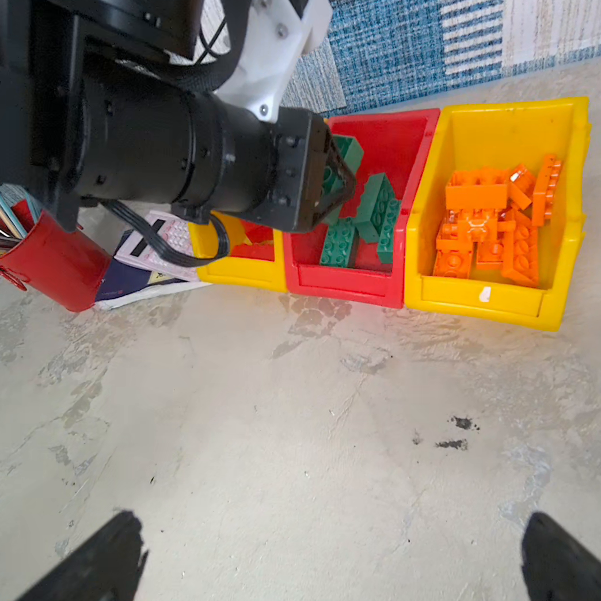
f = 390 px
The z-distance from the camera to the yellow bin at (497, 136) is 360 millimetres.
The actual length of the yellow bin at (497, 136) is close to 181 millimetres.
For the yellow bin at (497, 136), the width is 123 millimetres.
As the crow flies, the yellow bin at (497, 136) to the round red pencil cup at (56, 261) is 515 millimetres.
